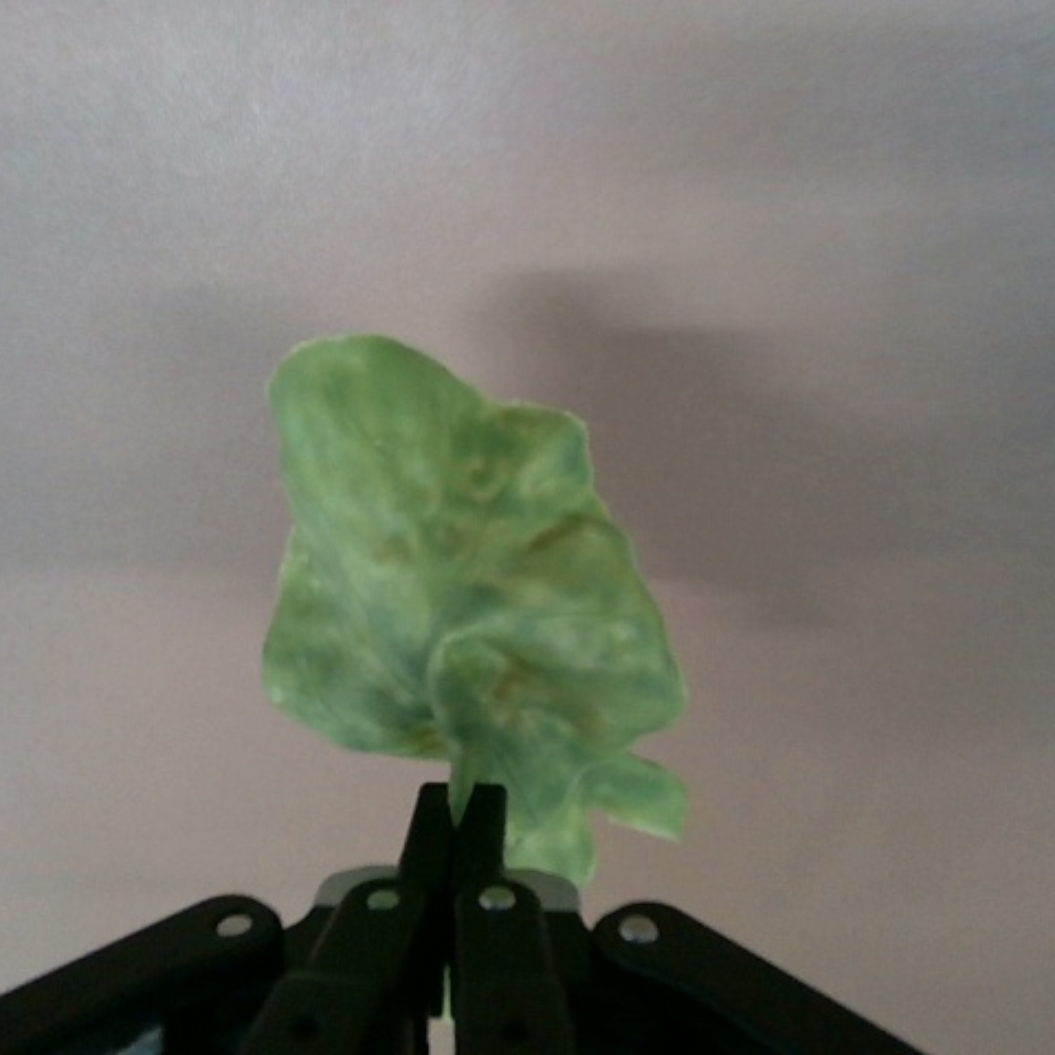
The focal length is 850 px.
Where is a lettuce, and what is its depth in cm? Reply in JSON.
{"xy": [467, 616], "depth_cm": 15.4}
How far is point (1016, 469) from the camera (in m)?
0.259
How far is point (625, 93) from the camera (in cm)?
22.1
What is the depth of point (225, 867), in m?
0.364
